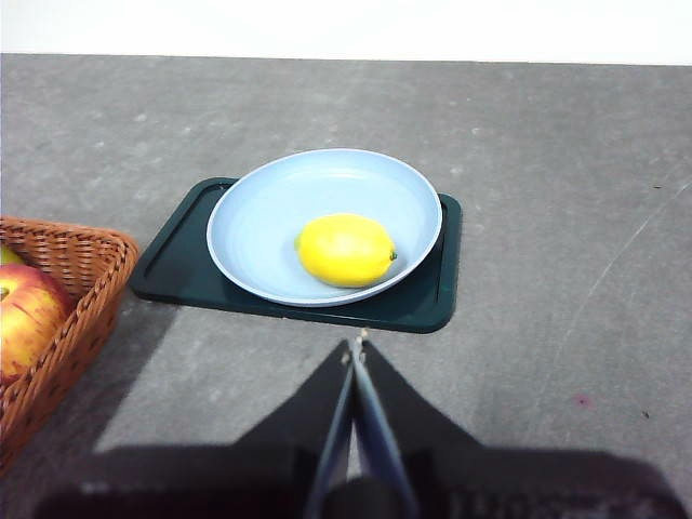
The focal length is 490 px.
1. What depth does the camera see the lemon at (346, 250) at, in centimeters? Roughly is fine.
35
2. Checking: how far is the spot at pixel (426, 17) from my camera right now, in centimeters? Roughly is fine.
67
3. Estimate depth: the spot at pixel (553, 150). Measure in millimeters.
516
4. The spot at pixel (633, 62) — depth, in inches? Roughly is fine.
26
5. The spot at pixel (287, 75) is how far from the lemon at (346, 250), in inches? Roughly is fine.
17
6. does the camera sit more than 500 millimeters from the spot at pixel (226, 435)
no
